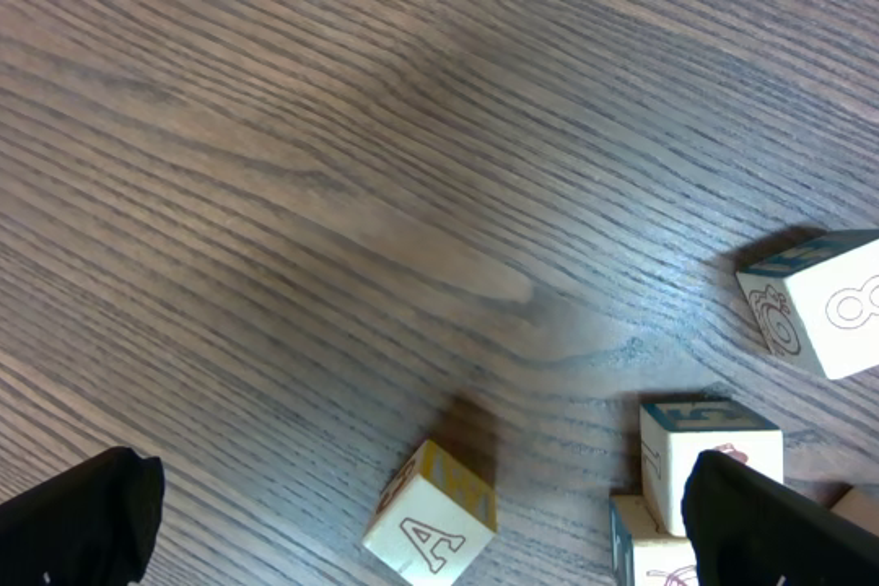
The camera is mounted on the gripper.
> Estimate how far the cube at (835, 306) sits to the left or right of the gripper tips. Reply in plain English.
Looks like 114 mm to the right.
> What forward advance puts the fingertips level with the cube at (835, 306)? Reply in plain English.
Roughly 51 mm.
